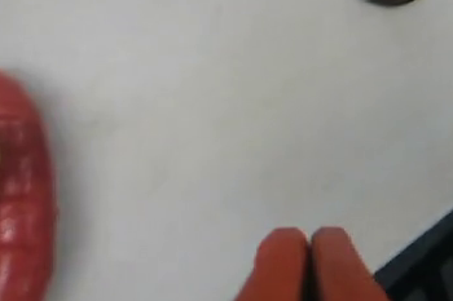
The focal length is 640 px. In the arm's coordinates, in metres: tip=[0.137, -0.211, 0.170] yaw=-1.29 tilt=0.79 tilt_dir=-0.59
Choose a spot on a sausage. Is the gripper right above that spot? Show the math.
Sausage: at (13, 251)
Going straight down, the gripper lands at: (61, 231)
Gap right in the image ≈ -0.017 m
Gap up in the image ≈ -0.005 m
Image right, in the arm's axes = (cos(yaw), sin(yaw)) = (cos(-1.29), sin(-1.29)) = (0.277, -0.961)
Image up, in the arm's axes = (-sin(yaw), cos(yaw)) = (0.961, 0.277)
Move = gap right · image right + gap up · image up = -0.017 · (0.277, -0.961) + (-0.005) · (0.961, 0.277) = (-0.010, 0.015) m
Target = tip + move = (0.137, -0.211) + (-0.010, 0.015) = (0.127, -0.196) m
Distance to move = √((-0.010)² + 0.015²) = 0.018 m
Lined up (within 0.02 m)? 0.018 < 0.02, so yes
